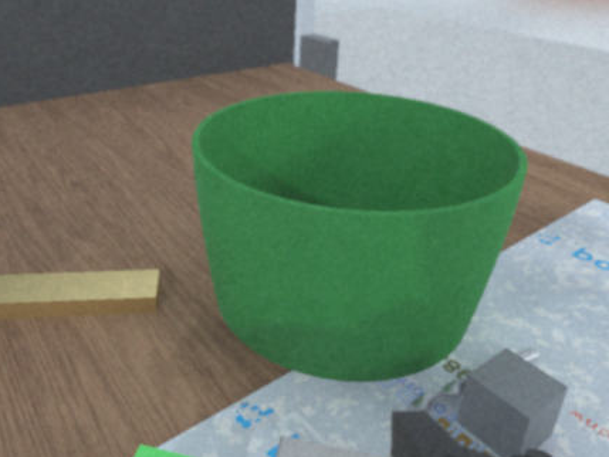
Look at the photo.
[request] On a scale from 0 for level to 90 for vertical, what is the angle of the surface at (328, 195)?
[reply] 82 deg
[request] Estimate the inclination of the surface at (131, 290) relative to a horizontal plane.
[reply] 1 deg
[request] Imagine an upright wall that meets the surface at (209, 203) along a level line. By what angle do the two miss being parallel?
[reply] 4 deg
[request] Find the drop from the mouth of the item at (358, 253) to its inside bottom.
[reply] 90 mm
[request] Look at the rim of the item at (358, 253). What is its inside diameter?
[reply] 157 mm
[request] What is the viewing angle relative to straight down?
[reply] 60 deg
